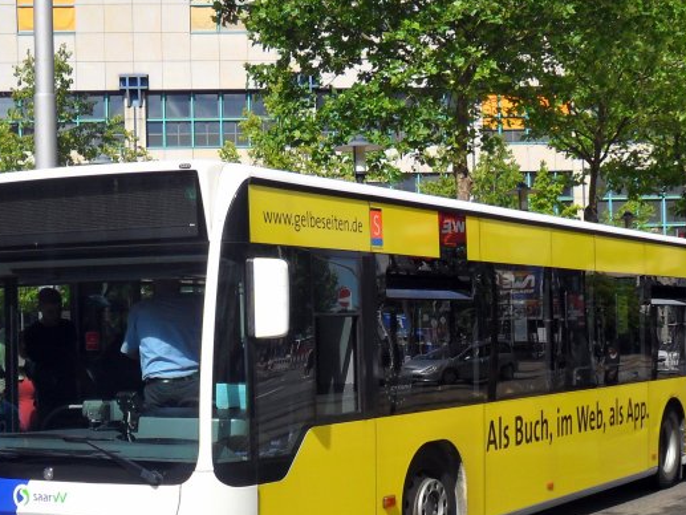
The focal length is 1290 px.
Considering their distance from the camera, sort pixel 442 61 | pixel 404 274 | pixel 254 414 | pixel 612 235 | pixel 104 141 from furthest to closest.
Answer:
1. pixel 104 141
2. pixel 442 61
3. pixel 612 235
4. pixel 404 274
5. pixel 254 414

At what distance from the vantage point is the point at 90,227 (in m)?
7.53

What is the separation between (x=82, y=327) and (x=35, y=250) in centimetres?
63

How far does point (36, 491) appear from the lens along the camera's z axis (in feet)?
24.3

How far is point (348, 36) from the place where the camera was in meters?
19.3

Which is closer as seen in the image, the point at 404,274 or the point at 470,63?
the point at 404,274

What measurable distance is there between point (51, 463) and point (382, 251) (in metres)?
2.66

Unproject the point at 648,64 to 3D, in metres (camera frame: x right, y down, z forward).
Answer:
(5.73, -3.62, 24.43)

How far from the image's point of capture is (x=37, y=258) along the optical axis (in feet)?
25.3

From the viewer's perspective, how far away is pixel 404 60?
62.1 feet

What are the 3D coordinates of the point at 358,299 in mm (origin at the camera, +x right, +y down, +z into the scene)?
(104, 272, 8385)

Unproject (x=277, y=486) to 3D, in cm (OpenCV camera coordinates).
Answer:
(-37, 131, 736)

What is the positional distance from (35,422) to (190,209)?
5.21ft

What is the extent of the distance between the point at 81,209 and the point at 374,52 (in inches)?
473

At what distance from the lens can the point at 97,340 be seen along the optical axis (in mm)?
7329

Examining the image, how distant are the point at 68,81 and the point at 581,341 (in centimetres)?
2419

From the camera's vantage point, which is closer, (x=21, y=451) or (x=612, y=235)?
(x=21, y=451)

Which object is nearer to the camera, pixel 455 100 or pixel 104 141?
pixel 455 100

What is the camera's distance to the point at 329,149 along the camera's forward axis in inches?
756

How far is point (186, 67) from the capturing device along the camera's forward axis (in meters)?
51.8

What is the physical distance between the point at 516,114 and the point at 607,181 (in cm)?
1015

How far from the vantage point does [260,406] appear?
723 centimetres

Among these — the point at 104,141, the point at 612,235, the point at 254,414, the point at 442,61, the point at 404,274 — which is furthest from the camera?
the point at 104,141
